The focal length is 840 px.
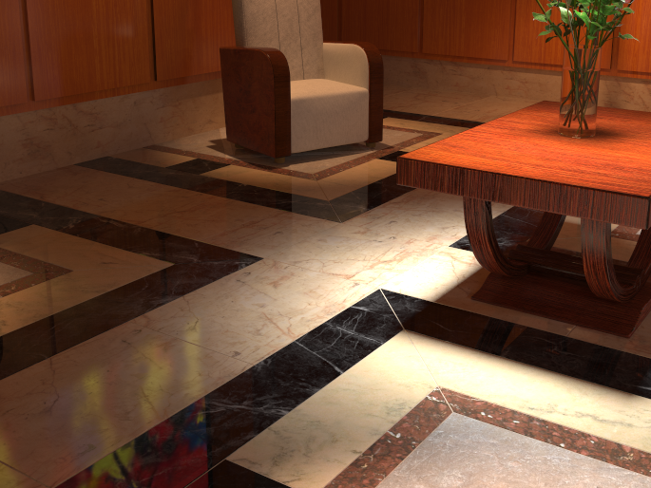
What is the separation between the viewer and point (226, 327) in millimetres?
2602

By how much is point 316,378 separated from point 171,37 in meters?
3.04

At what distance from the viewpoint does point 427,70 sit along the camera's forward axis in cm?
682

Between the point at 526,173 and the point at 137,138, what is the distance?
3034 millimetres

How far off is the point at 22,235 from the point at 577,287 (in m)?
2.13

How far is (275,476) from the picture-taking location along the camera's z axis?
190cm

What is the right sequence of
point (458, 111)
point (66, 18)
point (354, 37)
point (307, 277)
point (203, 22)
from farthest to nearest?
point (354, 37) > point (458, 111) > point (203, 22) > point (66, 18) > point (307, 277)

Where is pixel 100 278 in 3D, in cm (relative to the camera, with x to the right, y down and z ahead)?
(-77, 12, 297)

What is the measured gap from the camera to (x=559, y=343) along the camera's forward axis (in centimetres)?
248

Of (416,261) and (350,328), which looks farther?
(416,261)

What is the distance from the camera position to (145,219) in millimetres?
3585

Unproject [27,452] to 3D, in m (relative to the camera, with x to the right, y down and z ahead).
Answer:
(-0.67, 0.47, 2.00)

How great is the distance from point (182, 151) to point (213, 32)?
2.71 ft

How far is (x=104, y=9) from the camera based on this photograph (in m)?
4.35

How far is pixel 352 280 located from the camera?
9.66 feet

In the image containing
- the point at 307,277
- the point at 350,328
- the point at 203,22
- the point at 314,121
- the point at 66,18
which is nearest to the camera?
the point at 350,328

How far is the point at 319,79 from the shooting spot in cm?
478

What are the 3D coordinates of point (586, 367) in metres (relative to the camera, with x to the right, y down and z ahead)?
(0.72, 0.34, 2.34)

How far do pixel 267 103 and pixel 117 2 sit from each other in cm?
97

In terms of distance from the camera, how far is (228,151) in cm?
474

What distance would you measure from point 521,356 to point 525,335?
139 millimetres

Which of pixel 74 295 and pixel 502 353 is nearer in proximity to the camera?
pixel 502 353

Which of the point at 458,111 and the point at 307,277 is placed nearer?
the point at 307,277
